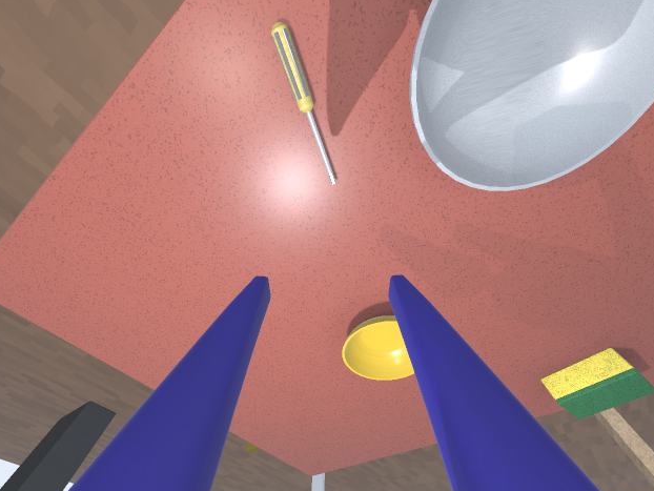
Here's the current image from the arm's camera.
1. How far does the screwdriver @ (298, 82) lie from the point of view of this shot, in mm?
I'd say 188 mm.
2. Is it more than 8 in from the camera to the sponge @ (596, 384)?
Yes.
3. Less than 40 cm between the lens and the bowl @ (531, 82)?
Yes.
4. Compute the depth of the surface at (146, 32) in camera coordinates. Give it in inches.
It's 29.9 in away.
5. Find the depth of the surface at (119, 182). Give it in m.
Close to 0.242 m.
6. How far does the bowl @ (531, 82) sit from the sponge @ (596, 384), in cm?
That's roughly 39.2 cm.
